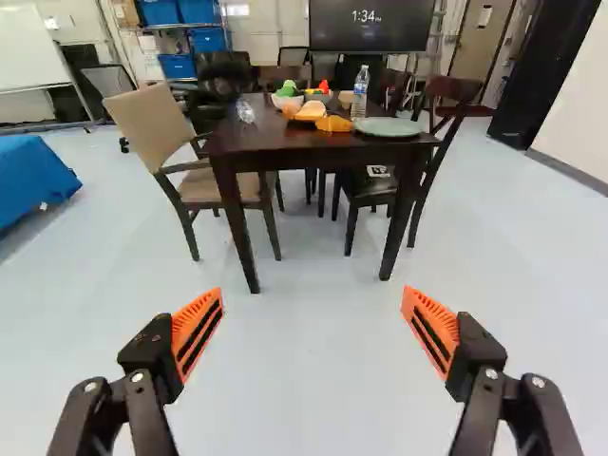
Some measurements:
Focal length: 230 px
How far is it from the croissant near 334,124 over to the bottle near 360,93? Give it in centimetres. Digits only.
21.7
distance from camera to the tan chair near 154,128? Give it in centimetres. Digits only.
92.6
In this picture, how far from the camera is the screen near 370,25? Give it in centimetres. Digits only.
285.0
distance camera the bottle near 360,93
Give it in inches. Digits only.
34.8
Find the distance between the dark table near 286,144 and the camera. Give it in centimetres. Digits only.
69.9
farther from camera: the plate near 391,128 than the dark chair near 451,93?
no
